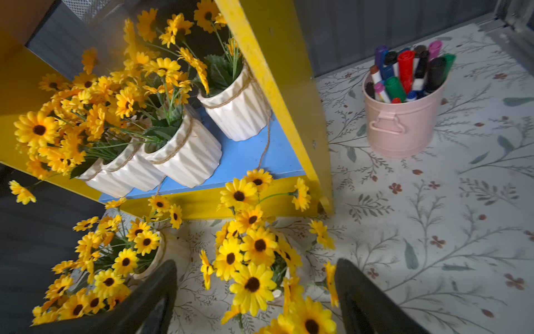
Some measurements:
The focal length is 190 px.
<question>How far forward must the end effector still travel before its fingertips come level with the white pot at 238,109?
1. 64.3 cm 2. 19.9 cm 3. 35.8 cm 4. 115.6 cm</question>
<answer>2</answer>
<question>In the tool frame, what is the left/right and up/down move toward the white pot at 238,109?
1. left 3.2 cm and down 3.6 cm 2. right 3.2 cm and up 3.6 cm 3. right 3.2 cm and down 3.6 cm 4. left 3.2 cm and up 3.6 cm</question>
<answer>4</answer>
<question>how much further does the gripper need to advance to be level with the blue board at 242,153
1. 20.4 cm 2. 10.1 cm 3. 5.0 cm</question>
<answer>1</answer>
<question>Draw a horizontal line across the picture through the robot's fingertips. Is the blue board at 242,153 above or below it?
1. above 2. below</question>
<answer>1</answer>
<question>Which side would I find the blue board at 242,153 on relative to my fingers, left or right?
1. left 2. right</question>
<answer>1</answer>
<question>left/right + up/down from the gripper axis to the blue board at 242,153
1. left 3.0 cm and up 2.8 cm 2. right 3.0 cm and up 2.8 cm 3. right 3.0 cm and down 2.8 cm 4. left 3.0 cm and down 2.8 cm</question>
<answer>4</answer>
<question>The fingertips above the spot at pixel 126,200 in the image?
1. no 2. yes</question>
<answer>1</answer>
